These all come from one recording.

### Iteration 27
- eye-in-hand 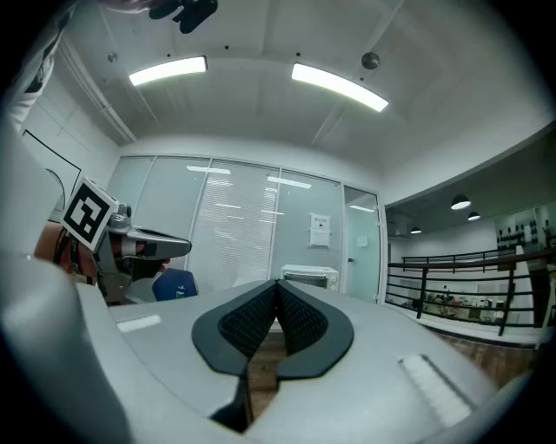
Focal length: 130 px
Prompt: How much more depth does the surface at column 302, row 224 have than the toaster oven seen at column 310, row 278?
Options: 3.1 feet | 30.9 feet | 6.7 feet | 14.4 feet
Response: 3.1 feet

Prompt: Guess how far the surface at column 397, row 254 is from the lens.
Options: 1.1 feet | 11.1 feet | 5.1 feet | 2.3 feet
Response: 11.1 feet

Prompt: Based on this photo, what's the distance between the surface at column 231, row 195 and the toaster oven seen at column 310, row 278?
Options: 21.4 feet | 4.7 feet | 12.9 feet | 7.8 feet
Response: 4.7 feet


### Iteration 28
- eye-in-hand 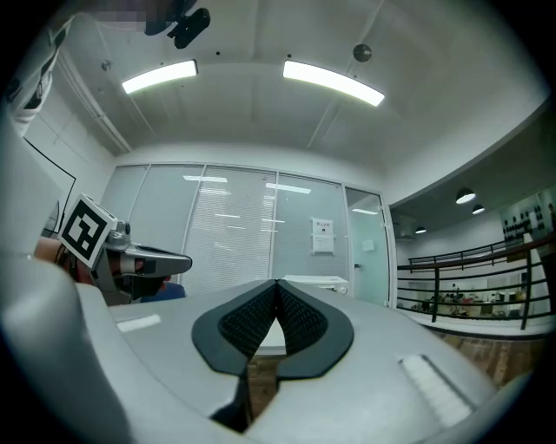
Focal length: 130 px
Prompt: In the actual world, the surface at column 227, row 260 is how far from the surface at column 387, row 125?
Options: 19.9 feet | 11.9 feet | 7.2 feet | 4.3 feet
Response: 11.9 feet

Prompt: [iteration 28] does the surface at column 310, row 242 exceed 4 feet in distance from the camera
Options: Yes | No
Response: Yes

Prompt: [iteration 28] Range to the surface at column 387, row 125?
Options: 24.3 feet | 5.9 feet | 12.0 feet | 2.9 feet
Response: 5.9 feet

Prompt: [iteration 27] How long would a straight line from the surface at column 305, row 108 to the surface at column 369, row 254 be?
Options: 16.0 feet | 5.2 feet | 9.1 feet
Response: 9.1 feet

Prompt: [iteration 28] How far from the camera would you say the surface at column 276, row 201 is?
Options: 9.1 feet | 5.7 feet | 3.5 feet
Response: 5.7 feet

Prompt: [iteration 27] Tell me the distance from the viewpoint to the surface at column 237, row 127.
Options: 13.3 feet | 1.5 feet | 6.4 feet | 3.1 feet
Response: 6.4 feet

